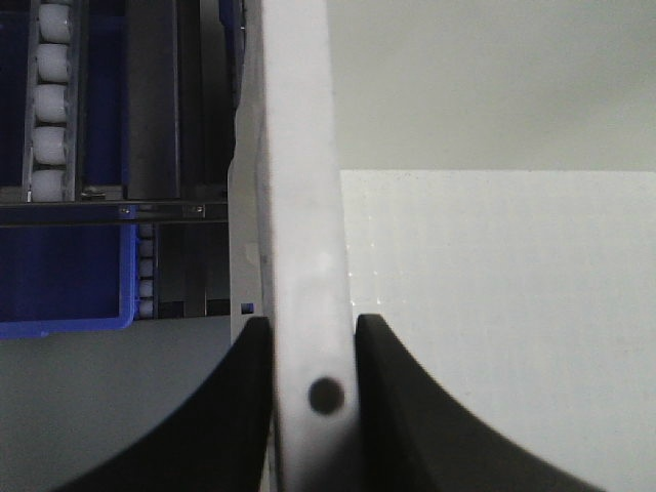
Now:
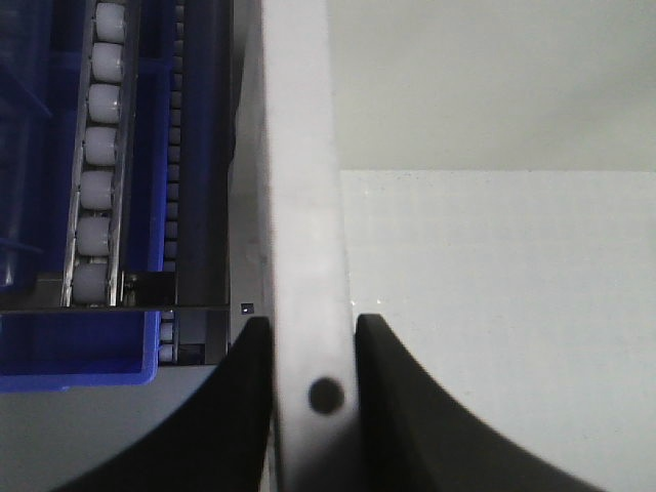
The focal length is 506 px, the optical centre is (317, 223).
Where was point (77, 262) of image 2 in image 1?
[34, 170]
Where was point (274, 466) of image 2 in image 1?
on the gripper
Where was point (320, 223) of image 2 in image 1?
moved
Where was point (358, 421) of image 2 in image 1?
on the gripper
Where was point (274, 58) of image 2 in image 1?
moved
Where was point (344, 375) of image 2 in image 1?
moved
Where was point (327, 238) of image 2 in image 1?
moved
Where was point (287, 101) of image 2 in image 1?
moved
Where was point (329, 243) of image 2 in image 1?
moved
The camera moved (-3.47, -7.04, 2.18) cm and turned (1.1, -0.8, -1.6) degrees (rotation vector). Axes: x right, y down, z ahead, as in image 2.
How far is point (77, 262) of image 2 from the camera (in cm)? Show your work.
Same point in image 1: (34, 170)
Lens distortion: small
Without the rotation = (34, 170) rotated by (-1.1, 0.8, 1.6) degrees = (45, 172)
Shift in y = 172 − 262 = -90 px
Pixels from centre = 172 − 223 = -51 px
Depth = (focal length × move down − pixels from centre × move ahead) ÷ shift = (506 × (-7.04) − (-51) × 2.18) ÷ (-90) = (-3562.24 − (-111.18)) ÷ (-90) = -3451.06 ÷ (-90) = 38.3 cm
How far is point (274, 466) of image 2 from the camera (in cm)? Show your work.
Same point in image 1: it moves with the camera, so can't triangulate
Estimated depth ≈ 9.6 cm
